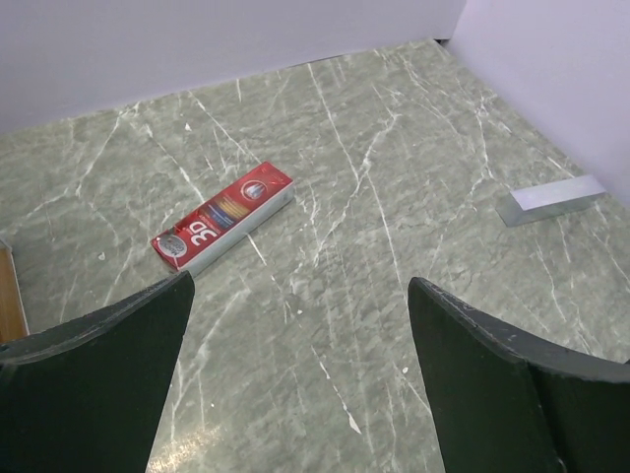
Which of the small grey strip @ (551, 200) or the spot at (150, 315) is the shorter distance from the camera?
(a) the small grey strip @ (551, 200)
(b) the spot at (150, 315)
Answer: (b)
What is the distance between the camera and the spot at (548, 130)?
(a) 0.427 m
(b) 0.771 m
Answer: (b)
how far away is the spot at (159, 89) from the camera in this shot
(a) 0.405 m
(b) 0.653 m
(c) 0.251 m
Answer: (b)
As seen in the photo, which lies farther from the camera: the spot at (311, 206) or the spot at (445, 440)?
(a) the spot at (445, 440)
(b) the spot at (311, 206)
Answer: (b)
Check whether the distance from the camera to the spot at (216, 128) exceeds 0.5 m.
(a) No
(b) Yes
Answer: (b)
Judging from the image, how far is the spot at (159, 89) from the small grey strip @ (551, 200)?
(a) 0.295 m
(b) 0.978 m
(c) 0.656 m
(d) 0.439 m
Answer: (c)
How far from the camera would you say the spot at (442, 371) is?
(a) 0.110 m
(b) 0.209 m
Answer: (a)
